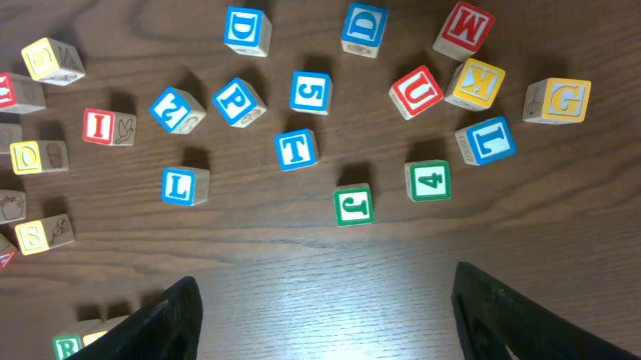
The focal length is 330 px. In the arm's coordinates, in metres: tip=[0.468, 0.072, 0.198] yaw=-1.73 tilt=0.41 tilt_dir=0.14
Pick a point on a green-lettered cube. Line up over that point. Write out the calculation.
Green-lettered cube: pixel (426, 173)
Going straight down, the gripper lands at: (345, 212)
Error right in the picture ≈ 0.063 m
Error up in the picture ≈ 0.033 m
Picture right, in the arm's axes = (cos(yaw), sin(yaw)) = (cos(-1.73), sin(-1.73)) = (-0.159, -0.987)
Picture up, in the arm's axes = (-sin(yaw), cos(yaw)) = (0.987, -0.159)
Move = error right × picture right + error up × picture up = 0.063 × (-0.159, -0.987) + 0.033 × (0.987, -0.159) = (0.023, -0.067) m
Target = tip + move = (0.468, 0.072) + (0.023, -0.067) = (0.491, 0.005) m
Length of the move = √(0.023² + (-0.067)²) = 0.071 m
Lined up before the move (within 0.02 m)? 0.071 ≥ 0.02, so no
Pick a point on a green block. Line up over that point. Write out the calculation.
Green block: pixel (67, 344)
Going straight down, the gripper lands at: (345, 212)
Error right in the picture ≈ -0.269 m
Error up in the picture ≈ -0.137 m
Picture right, in the arm's axes = (cos(yaw), sin(yaw)) = (cos(-1.73), sin(-1.73)) = (-0.159, -0.987)
Picture up, in the arm's axes = (-sin(yaw), cos(yaw)) = (0.987, -0.159)
Move = error right × picture right + error up × picture up = -0.269 × (-0.159, -0.987) + (-0.137) × (0.987, -0.159) = (-0.092, 0.287) m
Target = tip + move = (0.468, 0.072) + (-0.092, 0.287) = (0.376, 0.359) m
Length of the move = √((-0.092)² + 0.287²) = 0.301 m
Lined up before the move (within 0.02 m)? 0.301 ≥ 0.02, so no
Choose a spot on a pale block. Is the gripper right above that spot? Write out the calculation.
Pale block: pixel (45, 234)
Going straight down, the gripper lands at: (345, 212)
Error right in the picture ≈ -0.284 m
Error up in the picture ≈ -0.028 m
Picture right, in the arm's axes = (cos(yaw), sin(yaw)) = (cos(-1.73), sin(-1.73)) = (-0.159, -0.987)
Picture up, in the arm's axes = (-sin(yaw), cos(yaw)) = (0.987, -0.159)
Move = error right × picture right + error up × picture up = -0.284 × (-0.159, -0.987) + (-0.028) × (0.987, -0.159) = (0.018, 0.285) m
Target = tip + move = (0.468, 0.072) + (0.018, 0.285) = (0.486, 0.357) m
Length of the move = √(0.018² + 0.285²) = 0.286 m
Lined up (within 0.02 m)? 0.286 ≥ 0.02, so no
